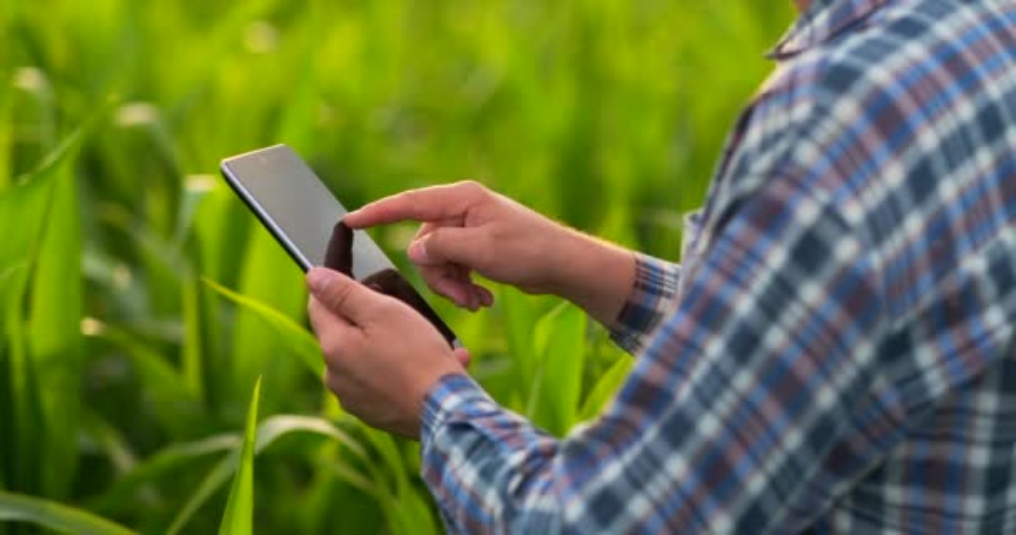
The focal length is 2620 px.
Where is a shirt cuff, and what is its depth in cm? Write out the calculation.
Location: (645, 303)
Opposite edges: (625, 350), (665, 261)
Size in the image = √((665 − 625)² + (350 − 261)²) = 98 px
Real size ≈ 6.2 cm
Distance from the camera = focal length × real size / size in the image = 2620 × 6.2 / 98 = 165.8 cm
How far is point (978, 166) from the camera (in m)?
1.38
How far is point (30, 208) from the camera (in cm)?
187.1
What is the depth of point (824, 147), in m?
1.33
